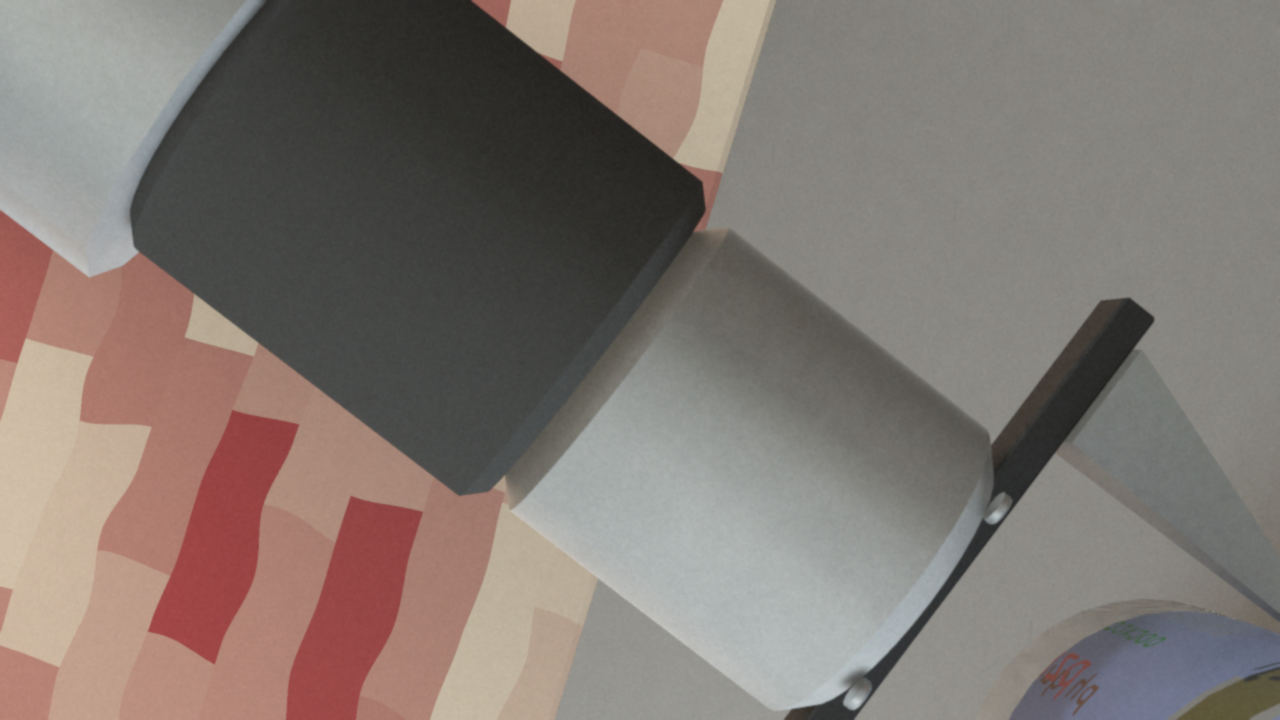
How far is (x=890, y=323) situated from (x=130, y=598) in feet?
3.34

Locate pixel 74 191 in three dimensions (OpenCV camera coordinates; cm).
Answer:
(-7.8, -2.3, 27.4)

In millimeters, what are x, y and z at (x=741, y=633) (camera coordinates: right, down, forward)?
(15, 40, 287)

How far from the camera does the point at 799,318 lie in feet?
0.95

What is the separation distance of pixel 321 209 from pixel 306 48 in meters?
0.02

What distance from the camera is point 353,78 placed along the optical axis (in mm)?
272

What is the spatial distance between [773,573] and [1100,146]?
1377mm

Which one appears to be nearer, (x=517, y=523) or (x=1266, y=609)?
(x=1266, y=609)

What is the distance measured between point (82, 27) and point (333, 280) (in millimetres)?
47

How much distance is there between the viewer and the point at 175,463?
64.5 cm

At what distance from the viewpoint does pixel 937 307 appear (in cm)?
158.6

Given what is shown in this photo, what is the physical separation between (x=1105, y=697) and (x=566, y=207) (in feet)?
0.36

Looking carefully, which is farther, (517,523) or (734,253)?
(517,523)

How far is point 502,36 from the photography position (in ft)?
0.95

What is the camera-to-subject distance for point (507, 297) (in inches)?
10.75

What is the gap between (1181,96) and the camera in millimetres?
1599

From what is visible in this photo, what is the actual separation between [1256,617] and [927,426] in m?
1.37

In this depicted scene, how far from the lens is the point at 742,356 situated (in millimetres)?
281

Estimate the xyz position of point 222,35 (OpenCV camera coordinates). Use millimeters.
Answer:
(-56, -44, 265)

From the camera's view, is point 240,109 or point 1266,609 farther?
point 1266,609

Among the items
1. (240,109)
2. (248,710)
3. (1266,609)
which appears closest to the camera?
(240,109)

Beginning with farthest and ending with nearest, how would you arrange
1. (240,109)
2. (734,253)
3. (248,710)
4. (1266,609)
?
1. (248,710)
2. (1266,609)
3. (734,253)
4. (240,109)

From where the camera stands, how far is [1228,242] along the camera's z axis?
1591mm
